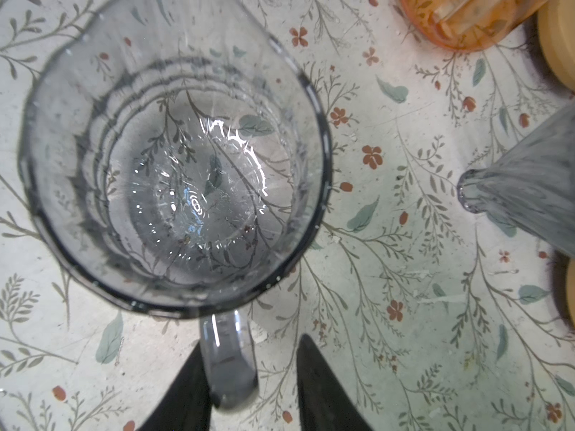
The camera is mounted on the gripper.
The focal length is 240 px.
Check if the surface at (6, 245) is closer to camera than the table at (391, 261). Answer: yep
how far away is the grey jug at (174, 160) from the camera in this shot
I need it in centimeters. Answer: 14 cm
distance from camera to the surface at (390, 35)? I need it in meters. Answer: 0.19 m
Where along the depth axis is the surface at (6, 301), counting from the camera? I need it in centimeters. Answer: 12 cm
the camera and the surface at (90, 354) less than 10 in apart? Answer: yep
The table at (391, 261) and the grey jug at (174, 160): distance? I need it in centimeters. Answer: 16 cm
